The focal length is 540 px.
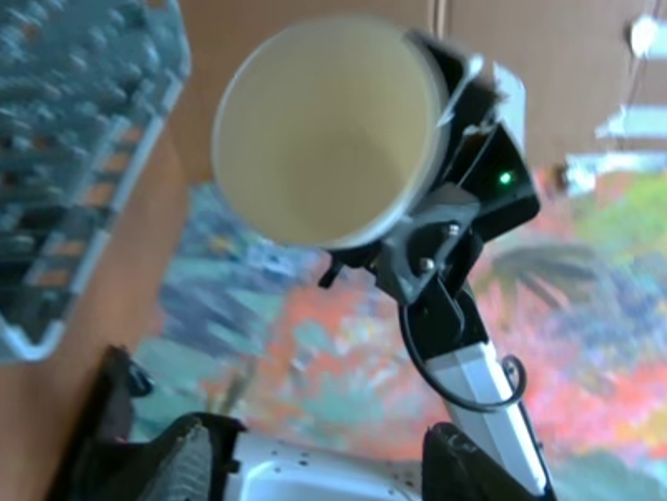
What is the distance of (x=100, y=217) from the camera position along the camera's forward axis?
1.439ft

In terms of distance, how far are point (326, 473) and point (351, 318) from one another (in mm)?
698

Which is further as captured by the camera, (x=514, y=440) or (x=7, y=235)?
(x=514, y=440)

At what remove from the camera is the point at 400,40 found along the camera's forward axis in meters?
0.282

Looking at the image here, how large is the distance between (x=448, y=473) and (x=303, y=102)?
0.806ft

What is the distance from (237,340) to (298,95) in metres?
0.978

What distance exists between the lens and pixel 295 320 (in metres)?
1.189

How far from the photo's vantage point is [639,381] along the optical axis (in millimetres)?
1255

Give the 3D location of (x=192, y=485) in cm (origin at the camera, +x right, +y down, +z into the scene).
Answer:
(-2.2, 3.6, 8.3)

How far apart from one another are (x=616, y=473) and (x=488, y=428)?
4.075ft

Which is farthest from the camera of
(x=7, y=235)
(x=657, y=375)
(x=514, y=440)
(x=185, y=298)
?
(x=657, y=375)

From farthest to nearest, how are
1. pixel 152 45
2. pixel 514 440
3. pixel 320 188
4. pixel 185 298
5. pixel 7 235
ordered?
1. pixel 185 298
2. pixel 152 45
3. pixel 514 440
4. pixel 7 235
5. pixel 320 188

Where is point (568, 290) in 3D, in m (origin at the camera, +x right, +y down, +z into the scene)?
(0.475, 0.081, 1.111)

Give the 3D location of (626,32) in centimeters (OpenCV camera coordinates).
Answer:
(43.4, -32.4, 80.6)

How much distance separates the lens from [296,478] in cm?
48.6

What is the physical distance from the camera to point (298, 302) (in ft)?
3.819

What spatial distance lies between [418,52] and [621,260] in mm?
953

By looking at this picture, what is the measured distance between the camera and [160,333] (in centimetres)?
118.0

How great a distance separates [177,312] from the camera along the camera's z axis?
1.153m

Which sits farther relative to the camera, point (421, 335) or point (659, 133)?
point (659, 133)

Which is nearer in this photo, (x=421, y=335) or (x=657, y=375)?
(x=421, y=335)

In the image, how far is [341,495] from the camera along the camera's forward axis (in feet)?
1.610

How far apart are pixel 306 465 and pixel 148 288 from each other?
36.9 cm
